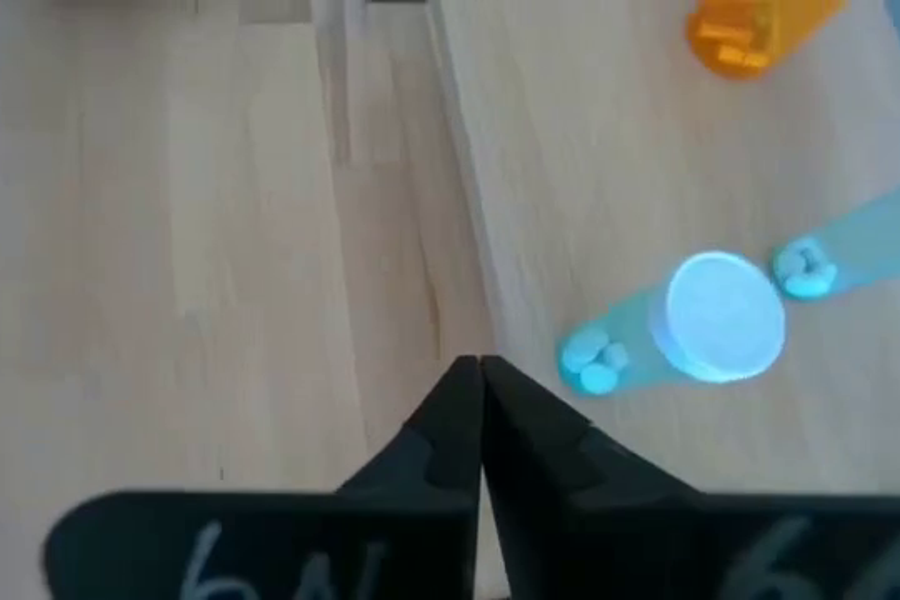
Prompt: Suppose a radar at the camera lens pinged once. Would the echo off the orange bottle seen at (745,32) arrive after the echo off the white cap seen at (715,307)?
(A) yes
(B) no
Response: A

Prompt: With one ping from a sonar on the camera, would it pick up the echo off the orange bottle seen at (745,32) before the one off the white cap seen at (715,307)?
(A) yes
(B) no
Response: B

